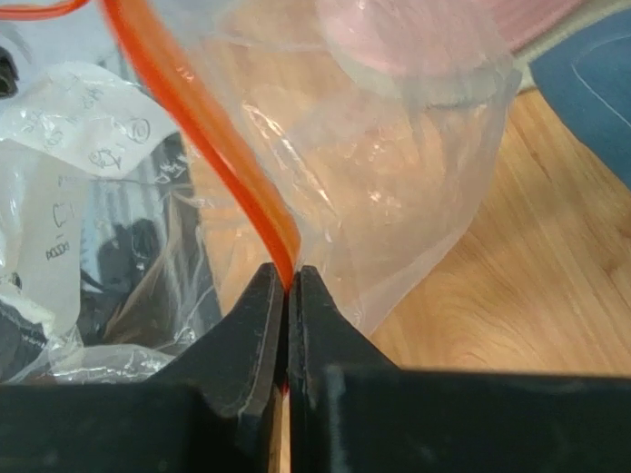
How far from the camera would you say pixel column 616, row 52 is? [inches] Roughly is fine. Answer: approx. 10 in
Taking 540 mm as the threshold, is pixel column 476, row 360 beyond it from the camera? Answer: no
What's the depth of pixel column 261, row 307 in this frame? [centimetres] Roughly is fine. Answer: approx. 11 cm
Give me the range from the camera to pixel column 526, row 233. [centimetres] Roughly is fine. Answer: approx. 34 cm
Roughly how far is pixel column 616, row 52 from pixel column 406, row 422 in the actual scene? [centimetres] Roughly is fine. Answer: approx. 26 cm
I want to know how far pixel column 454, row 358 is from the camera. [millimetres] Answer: approx. 352 mm
